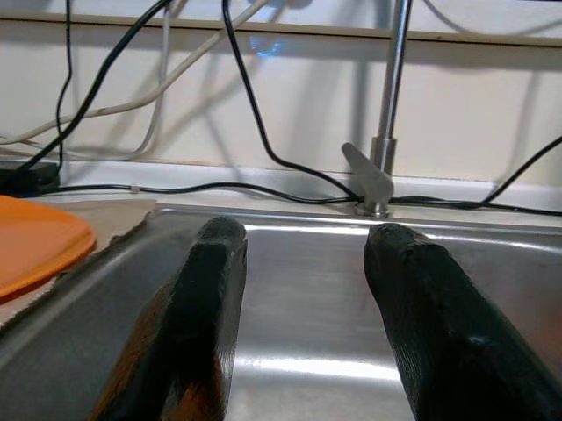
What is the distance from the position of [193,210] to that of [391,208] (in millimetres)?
229

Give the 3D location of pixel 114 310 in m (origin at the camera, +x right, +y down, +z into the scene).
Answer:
(-0.126, 0.078, 0.267)

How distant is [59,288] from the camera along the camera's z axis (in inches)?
8.54

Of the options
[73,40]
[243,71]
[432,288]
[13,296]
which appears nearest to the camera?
[432,288]

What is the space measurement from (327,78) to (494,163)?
0.794 ft

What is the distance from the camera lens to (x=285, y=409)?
36.2 centimetres

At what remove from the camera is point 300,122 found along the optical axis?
1.466 ft

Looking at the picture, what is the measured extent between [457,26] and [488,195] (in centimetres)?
20.9

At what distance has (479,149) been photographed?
44.9cm

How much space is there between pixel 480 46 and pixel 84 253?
464 millimetres

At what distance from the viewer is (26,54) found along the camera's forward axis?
0.426 metres

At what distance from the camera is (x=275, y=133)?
0.452m

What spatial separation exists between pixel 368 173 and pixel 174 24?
0.900ft

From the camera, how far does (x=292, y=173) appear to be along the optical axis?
460mm

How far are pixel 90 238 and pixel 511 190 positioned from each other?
1.584 feet

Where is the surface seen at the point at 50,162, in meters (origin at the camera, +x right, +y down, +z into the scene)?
(-0.291, -0.057, 0.445)

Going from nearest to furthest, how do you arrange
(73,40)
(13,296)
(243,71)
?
(13,296) < (243,71) < (73,40)

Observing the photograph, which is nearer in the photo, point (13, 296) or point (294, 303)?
point (13, 296)

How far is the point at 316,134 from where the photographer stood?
451 millimetres

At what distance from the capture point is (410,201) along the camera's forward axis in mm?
450

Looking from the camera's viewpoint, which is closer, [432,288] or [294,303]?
[432,288]

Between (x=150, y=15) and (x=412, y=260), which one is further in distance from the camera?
(x=150, y=15)

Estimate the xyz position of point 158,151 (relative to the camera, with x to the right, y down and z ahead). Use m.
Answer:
(-0.161, -0.074, 0.464)
